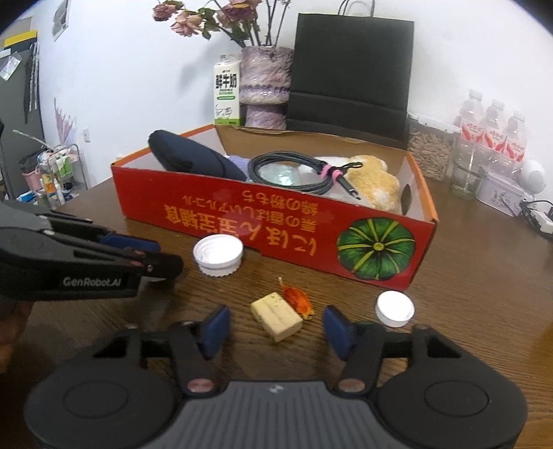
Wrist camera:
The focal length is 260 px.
How wide is the cream block, so I know how far to open the claw? Reply in plain English.
0.033 m, roughly.

From the camera, how far is the cream block? Reply in plain English.
Roughly 0.164 m.

